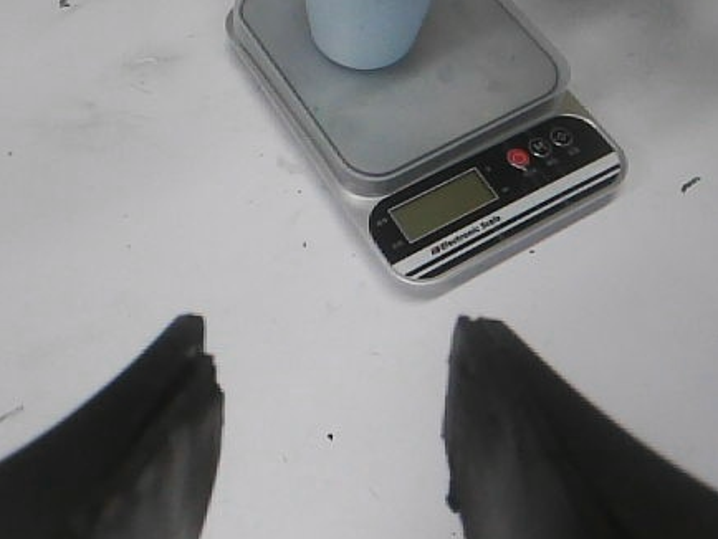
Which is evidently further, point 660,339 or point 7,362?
point 660,339

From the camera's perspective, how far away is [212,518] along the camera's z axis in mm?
351

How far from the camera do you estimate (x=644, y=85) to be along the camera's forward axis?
1.558 feet

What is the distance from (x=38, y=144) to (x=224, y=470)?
0.658 ft

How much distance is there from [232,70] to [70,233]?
13.1 centimetres

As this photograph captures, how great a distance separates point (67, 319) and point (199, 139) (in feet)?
0.39

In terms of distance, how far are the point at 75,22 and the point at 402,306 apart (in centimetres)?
25.7

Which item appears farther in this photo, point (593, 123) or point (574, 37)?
point (574, 37)

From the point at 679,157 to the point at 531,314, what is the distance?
0.14m

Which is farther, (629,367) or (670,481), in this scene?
(629,367)

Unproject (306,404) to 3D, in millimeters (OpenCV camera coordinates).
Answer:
(-24, 61, 376)

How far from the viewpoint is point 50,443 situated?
84 millimetres

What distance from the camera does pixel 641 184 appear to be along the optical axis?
17.43 inches

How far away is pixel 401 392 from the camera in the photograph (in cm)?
38.2

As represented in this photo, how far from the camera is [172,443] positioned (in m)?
0.10

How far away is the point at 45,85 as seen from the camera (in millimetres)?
443

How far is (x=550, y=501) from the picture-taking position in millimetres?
87

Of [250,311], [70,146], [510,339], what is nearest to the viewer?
[510,339]

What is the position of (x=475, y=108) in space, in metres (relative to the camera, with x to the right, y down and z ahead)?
(0.060, -0.083, 0.413)

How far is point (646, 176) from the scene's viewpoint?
0.45 metres

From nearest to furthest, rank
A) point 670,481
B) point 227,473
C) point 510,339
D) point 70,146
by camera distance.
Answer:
point 670,481 < point 510,339 < point 227,473 < point 70,146

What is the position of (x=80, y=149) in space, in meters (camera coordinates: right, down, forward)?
(-0.149, -0.064, 0.427)

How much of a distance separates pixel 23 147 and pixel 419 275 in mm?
220
